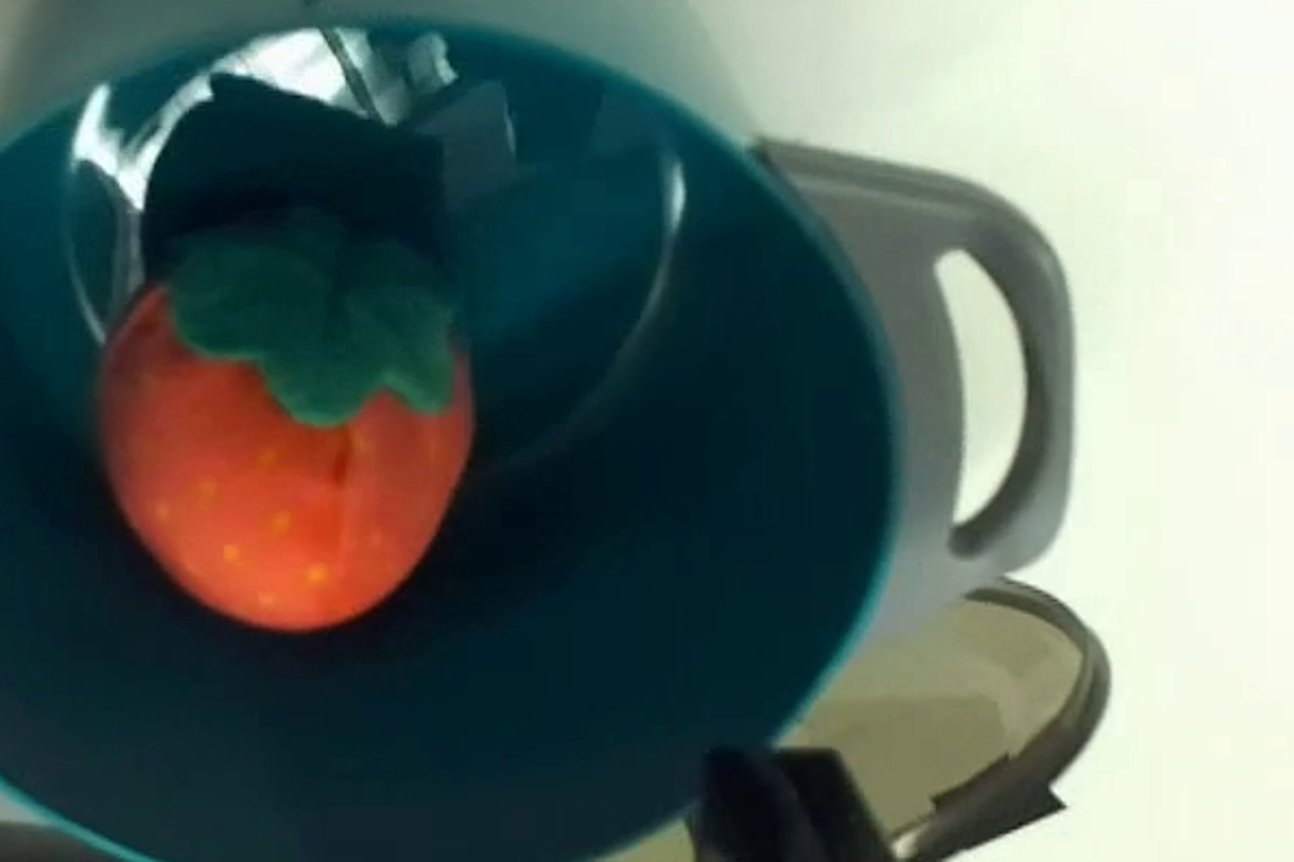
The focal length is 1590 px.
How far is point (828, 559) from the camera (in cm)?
18.4
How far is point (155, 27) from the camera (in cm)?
14.7
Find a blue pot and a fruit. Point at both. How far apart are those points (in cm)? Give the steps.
Blue pot: pixel (472, 728), depth ≈ 22.4 cm
Fruit: pixel (287, 407), depth ≈ 19.5 cm
Offset across the image ≈ 4.7 cm
Depth offset = 22.4 - 19.5 = 2.9 cm
Total distance = √(offset across the image² + depth offset²) = √(4.7² + 2.9²) = 5.5 cm
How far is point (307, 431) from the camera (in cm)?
19.6
